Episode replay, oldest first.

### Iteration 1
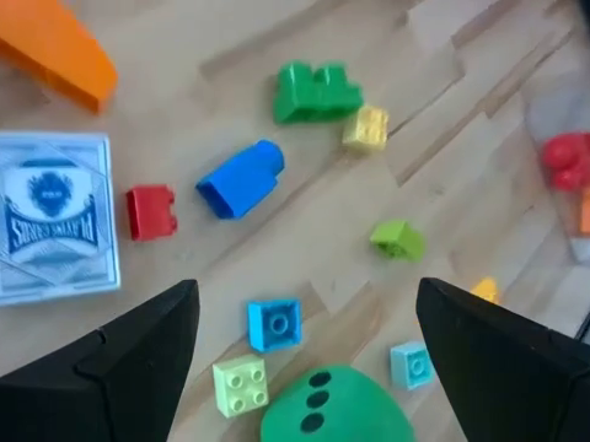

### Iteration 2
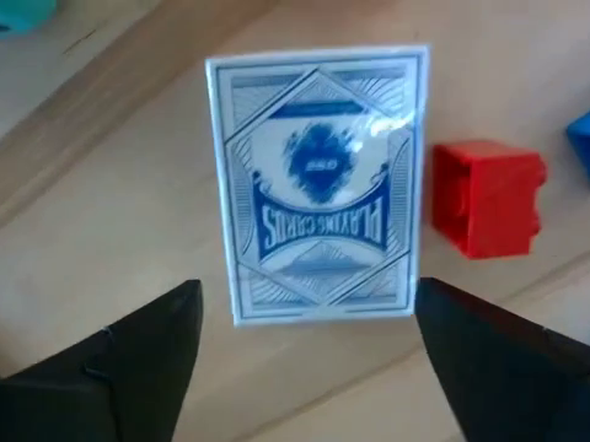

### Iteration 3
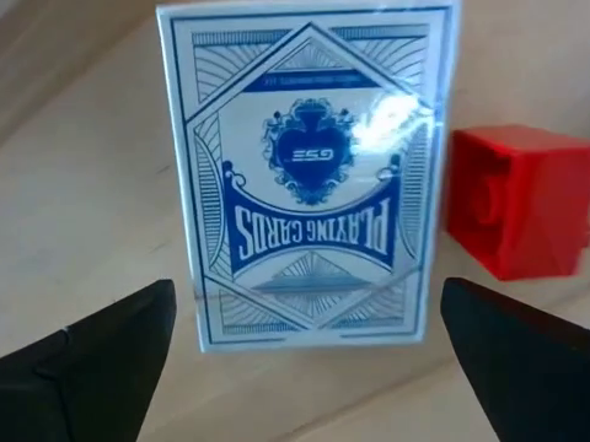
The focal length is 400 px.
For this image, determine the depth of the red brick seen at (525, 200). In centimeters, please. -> The depth of the red brick seen at (525, 200) is 9.1 cm.
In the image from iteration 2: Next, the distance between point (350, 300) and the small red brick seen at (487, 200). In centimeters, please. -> The direct distance between point (350, 300) and the small red brick seen at (487, 200) works out to 5.5 cm.
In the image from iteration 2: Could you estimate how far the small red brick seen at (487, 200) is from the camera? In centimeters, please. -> The distance between the lens and the small red brick seen at (487, 200) is 12.0 cm.
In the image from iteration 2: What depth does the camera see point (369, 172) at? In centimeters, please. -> The estimated depth of point (369, 172) from the camera is 12.8 cm.
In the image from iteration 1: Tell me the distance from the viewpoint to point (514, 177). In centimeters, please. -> The range from the camera to point (514, 177) is 46.5 cm.
